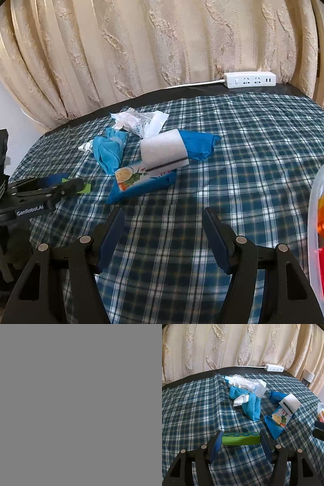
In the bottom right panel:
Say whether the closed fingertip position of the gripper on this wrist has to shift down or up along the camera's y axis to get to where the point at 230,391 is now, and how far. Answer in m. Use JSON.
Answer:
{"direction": "up", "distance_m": 0.081}

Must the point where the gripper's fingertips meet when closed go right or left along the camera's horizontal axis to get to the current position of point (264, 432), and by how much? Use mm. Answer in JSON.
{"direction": "right", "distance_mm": 34}

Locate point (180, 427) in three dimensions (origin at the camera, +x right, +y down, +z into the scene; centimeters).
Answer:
(-15.2, 5.0, 13.4)

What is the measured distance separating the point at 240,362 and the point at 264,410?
33.0 cm

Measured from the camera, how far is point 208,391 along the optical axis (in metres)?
0.23

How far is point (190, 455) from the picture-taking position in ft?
0.18

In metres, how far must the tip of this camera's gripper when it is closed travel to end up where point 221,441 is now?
0.04

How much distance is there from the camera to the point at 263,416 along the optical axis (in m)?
0.19

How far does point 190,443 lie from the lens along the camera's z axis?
4.50 inches

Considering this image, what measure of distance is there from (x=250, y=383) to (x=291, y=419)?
16.1cm

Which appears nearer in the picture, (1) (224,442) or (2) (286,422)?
(1) (224,442)

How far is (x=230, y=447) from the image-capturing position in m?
0.12

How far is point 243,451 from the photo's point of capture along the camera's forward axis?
0.12m

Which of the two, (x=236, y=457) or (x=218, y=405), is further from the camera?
(x=218, y=405)

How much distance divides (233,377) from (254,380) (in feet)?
0.22

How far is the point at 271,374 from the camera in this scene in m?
0.41

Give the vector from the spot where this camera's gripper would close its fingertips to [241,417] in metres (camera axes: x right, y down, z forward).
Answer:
(-0.001, -0.018, 0.049)

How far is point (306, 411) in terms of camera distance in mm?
224

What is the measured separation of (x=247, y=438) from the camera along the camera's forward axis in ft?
0.35

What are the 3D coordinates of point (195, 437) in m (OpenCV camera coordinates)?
(-0.099, 0.065, 0.127)

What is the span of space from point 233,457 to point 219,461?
26mm

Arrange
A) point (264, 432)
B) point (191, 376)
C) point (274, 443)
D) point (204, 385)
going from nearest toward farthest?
point (274, 443)
point (264, 432)
point (204, 385)
point (191, 376)

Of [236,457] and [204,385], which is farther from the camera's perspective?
[204,385]

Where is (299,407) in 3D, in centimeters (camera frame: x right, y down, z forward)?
(20.9, 0.3, 22.8)

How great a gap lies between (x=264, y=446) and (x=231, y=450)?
0.06 m

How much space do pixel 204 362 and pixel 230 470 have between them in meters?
0.43

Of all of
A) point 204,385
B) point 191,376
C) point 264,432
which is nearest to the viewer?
point 264,432
